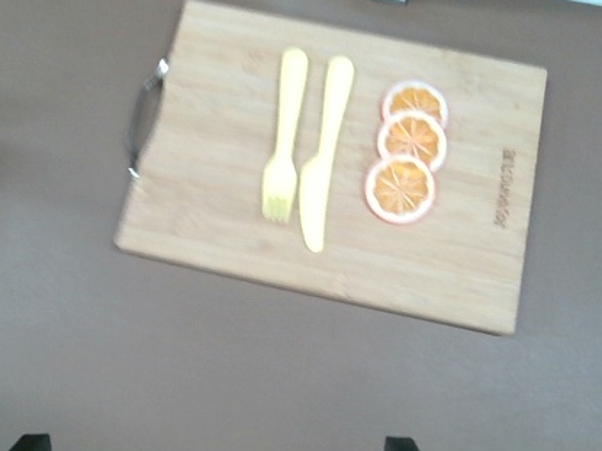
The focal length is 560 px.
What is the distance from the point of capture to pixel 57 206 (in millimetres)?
472

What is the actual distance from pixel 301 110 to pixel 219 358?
22.0 centimetres

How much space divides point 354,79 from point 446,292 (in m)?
0.199

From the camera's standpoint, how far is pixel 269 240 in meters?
0.460

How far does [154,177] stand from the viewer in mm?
467

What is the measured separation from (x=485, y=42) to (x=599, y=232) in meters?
0.198

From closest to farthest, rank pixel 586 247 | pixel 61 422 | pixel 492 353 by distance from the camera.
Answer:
pixel 61 422
pixel 492 353
pixel 586 247

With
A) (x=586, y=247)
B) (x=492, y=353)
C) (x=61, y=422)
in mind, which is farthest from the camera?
(x=586, y=247)

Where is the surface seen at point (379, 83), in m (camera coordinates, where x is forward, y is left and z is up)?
(0.504, -0.067, 0.123)

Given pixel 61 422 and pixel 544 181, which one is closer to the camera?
pixel 61 422

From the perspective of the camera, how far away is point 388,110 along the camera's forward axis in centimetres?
49.3

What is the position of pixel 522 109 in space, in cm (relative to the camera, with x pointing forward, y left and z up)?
(50.9, -19.1, 10.0)

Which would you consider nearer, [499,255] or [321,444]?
[321,444]

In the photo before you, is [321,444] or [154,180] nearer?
[321,444]

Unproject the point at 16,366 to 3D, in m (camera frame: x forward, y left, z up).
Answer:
(0.434, 0.232, -0.115)

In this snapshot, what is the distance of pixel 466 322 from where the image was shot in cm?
45.7

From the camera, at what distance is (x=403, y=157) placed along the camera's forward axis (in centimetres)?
47.9

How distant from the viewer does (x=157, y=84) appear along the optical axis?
50.7 cm

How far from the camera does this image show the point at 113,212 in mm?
474

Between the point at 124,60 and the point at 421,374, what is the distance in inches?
14.97

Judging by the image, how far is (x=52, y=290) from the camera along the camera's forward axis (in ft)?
1.484

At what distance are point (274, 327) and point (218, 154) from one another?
0.500 ft

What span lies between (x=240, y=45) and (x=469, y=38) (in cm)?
21.1
